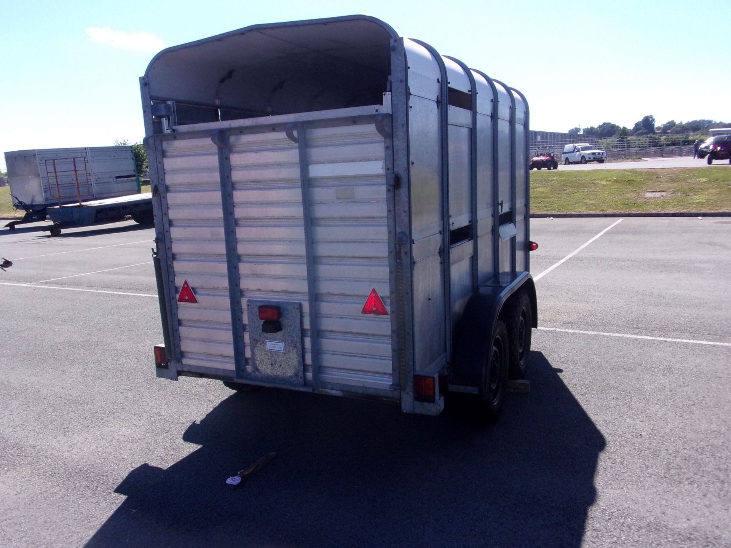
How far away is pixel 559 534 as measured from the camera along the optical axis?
3580 mm

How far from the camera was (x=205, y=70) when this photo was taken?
5.10 meters

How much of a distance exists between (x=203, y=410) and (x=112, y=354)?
248 centimetres

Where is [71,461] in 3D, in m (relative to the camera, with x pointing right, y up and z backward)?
(-2.28, -1.45, -4.78)

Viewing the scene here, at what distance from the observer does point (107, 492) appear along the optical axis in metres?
4.29

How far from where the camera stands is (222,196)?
4.39m

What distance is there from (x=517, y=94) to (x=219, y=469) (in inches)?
190

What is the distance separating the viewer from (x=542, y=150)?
2324 inches

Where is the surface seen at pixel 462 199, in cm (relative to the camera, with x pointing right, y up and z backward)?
(77, 59, -487)

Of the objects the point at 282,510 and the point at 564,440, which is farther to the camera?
the point at 564,440

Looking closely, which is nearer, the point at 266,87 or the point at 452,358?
the point at 452,358

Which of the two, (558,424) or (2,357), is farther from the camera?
(2,357)

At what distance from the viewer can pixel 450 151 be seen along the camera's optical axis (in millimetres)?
4551

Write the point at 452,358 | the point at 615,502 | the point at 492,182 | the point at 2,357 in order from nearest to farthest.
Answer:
the point at 615,502 → the point at 452,358 → the point at 492,182 → the point at 2,357

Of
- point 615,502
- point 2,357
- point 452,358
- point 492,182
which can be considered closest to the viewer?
point 615,502

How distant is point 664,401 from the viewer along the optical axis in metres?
5.43

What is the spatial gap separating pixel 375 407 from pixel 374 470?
1.14 m

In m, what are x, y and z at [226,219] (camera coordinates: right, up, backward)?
(-0.99, 0.39, -4.41)

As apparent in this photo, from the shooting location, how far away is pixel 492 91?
559 cm

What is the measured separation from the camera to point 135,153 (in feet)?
130

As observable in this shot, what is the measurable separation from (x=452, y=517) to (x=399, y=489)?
19.2 inches

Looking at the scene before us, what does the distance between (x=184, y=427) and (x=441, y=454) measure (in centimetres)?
225

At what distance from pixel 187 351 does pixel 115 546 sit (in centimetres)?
157
